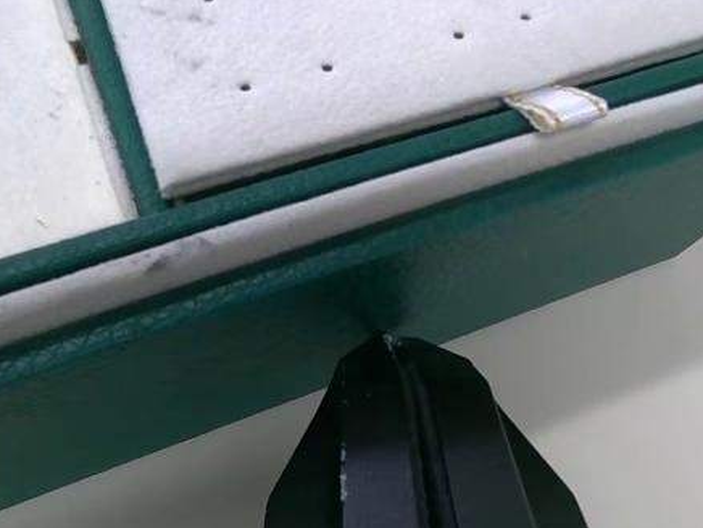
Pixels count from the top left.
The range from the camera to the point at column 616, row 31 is 8.4 cm.
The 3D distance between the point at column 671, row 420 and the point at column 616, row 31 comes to 8.4 cm.
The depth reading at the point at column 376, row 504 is 6.0 cm.
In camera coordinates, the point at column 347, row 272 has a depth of 7.4 cm.
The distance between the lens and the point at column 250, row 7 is 8.3 cm.
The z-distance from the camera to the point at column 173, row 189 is 7.0 cm.
